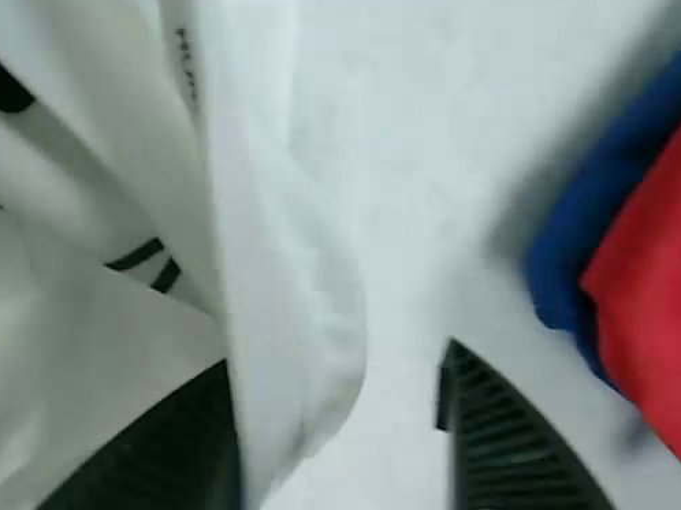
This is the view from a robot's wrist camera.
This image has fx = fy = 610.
[request] Is the spot at 3,491 less than 330 millimeters out from the lens? True or false?
[reply] True
[request] Is the spot at 405,182 less than 400 millimeters out from the lens? True or false?
[reply] True
[request] Is the spot at 492,501 less than 200 millimeters out from the lens? True or false?
[reply] True
[request] Is the spot at 44,473 less than 340 millimeters out from the lens? True or false?
[reply] True
[request] Is the spot at 632,160 less than 130 millimeters out from the lens? True or false?
[reply] False
